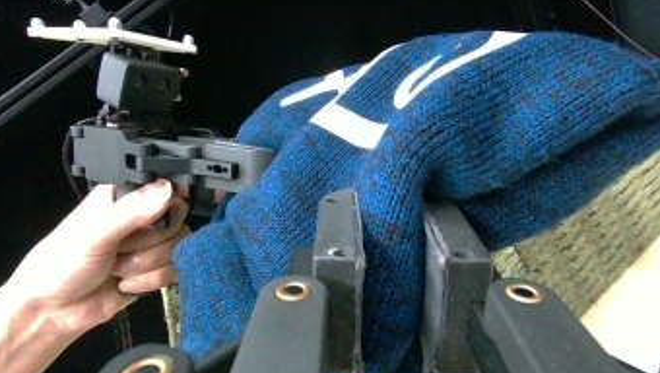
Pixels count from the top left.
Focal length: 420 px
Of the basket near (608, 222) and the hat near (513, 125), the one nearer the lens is the hat.
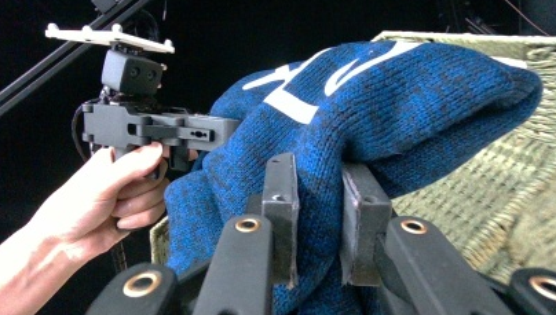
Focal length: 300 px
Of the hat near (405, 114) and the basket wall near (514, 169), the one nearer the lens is the hat.
